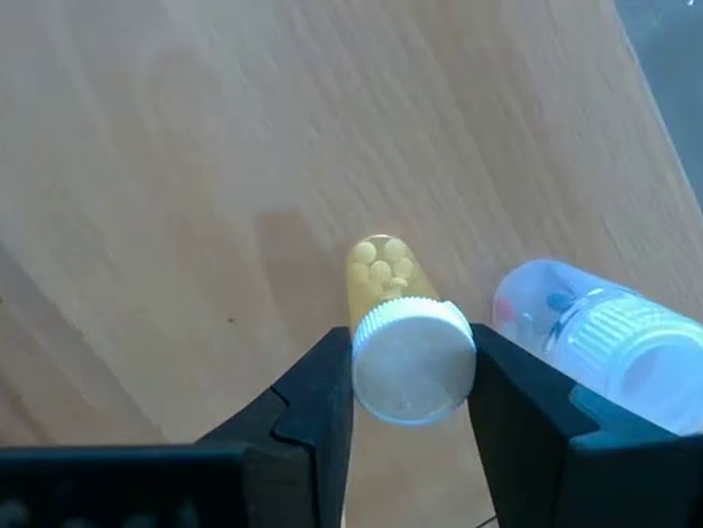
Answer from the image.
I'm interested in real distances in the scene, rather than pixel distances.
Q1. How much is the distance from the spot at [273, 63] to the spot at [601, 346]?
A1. 0.116 m

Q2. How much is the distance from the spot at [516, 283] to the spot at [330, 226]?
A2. 0.062 m

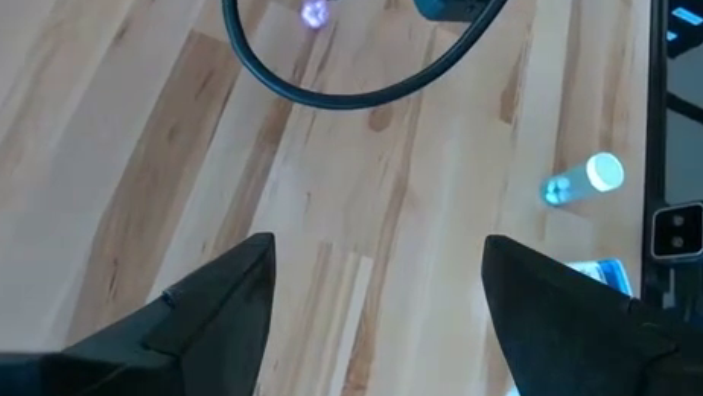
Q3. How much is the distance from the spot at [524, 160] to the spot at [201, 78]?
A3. 0.262 m

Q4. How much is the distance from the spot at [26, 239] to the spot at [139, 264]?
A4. 0.065 m

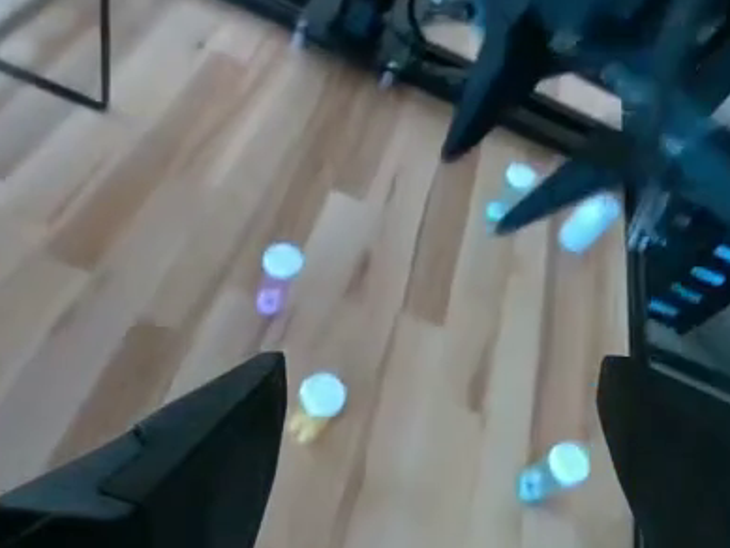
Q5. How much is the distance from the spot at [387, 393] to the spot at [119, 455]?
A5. 0.399 m

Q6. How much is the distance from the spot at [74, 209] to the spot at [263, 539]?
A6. 0.281 m

